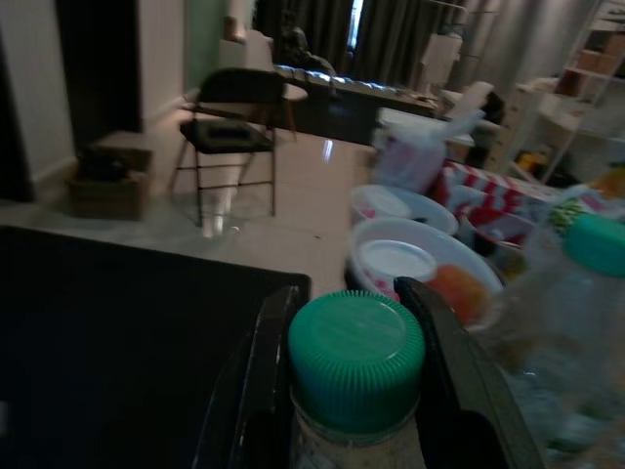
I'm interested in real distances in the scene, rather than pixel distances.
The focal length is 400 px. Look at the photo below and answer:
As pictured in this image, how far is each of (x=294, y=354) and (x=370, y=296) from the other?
2.2 centimetres

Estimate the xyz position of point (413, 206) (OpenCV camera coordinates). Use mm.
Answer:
(157, -36, 616)

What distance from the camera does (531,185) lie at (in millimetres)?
667

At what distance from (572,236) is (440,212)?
0.449 metres

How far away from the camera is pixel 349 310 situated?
8.2cm

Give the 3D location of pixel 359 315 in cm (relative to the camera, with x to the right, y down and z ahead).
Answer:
(1.0, 1.7, 8.1)

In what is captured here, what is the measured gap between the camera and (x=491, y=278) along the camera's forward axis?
402mm

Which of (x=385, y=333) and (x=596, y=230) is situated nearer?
(x=385, y=333)

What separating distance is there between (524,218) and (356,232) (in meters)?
0.362

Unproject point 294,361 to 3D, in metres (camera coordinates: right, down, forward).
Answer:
(-0.003, 0.025, 0.074)

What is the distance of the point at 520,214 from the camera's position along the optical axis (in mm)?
620

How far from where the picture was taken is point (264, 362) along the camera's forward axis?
0.073 m

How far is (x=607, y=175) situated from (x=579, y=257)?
0.919 feet

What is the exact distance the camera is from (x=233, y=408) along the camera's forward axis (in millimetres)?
66

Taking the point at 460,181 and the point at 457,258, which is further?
the point at 460,181

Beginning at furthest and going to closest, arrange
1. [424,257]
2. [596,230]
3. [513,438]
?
[424,257] > [596,230] > [513,438]

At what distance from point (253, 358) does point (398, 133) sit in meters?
0.588

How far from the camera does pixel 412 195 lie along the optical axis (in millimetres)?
623

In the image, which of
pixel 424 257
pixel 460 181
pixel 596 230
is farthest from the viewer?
pixel 460 181

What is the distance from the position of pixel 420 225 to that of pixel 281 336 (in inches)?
15.34

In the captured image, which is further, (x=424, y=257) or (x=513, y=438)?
(x=424, y=257)

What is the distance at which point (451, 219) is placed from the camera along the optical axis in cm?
58.2

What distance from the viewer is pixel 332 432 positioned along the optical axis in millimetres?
73
